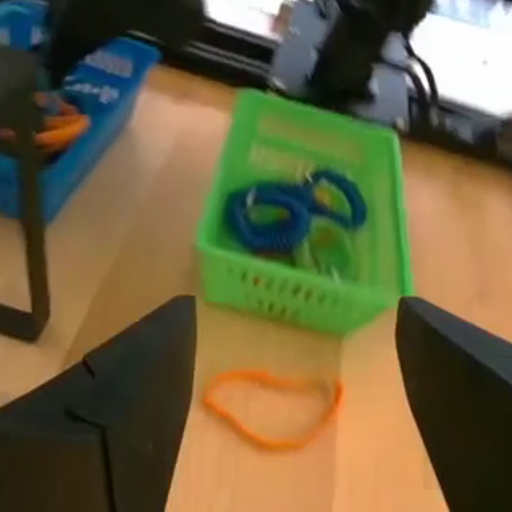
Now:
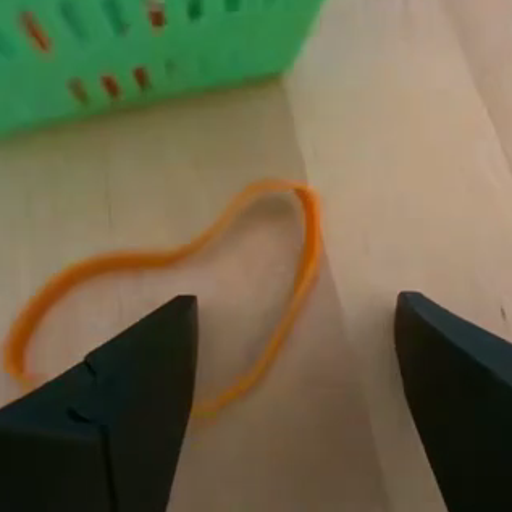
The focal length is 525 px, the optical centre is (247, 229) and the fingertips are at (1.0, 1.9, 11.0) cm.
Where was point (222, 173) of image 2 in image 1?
[305, 361]
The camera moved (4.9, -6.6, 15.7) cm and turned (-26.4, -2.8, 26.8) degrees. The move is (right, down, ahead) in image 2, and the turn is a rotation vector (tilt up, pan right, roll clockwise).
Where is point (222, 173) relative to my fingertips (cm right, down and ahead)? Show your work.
Same point in image 1: (305, 361)
Lens distortion: small
Without the rotation = (305, 361) rotated by (26.4, 2.8, -26.8) degrees = (328, 76)
Shift in x = 328 - 222 = 106 px
Pixels from centre = 328 - 247 = 81 px
Depth = (focal length * move right - pixels from centre * move ahead) / shift = (525 * 4.9 - 81 * 15.7) / 106 = (2572.5 - 1271.7) / 106 = 1300.8 / 106 = 12.3 cm
Right of the camera = (x - centre x) * depth / focal length = (222 - 247) * 12.3 / 525 = -0.6 cm
Down from the camera = (y - centre y) * depth / focal length = (173 - 229) * 12.3 / 525 = -1.3 cm
From the fingertips = (right, down, depth) - fingertips = (-0.6, -1.3, 12.3) - (1.0, 1.9, 11.0) = (-1.6, -3.2, 1.3) cm
Between the fingers? no
